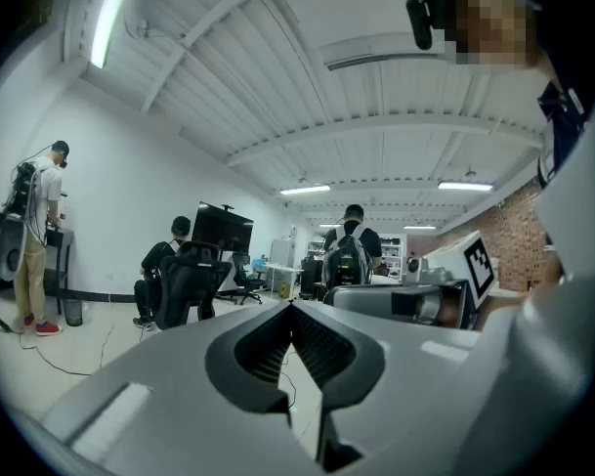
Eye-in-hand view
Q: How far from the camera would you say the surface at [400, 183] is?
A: 273.3 centimetres
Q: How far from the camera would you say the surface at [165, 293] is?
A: 75.7 centimetres
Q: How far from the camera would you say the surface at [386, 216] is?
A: 468.2 centimetres
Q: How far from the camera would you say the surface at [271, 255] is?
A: 427.1 centimetres
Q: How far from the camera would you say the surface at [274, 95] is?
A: 135.5 centimetres
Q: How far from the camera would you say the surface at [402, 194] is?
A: 325.4 centimetres
